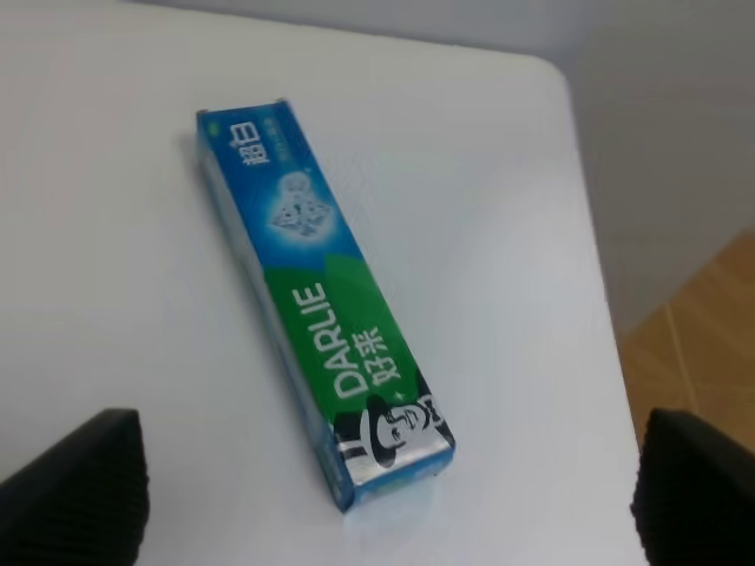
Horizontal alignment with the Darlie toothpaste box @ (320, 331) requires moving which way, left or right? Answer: left
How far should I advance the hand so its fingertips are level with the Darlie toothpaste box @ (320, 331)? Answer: around 223 mm
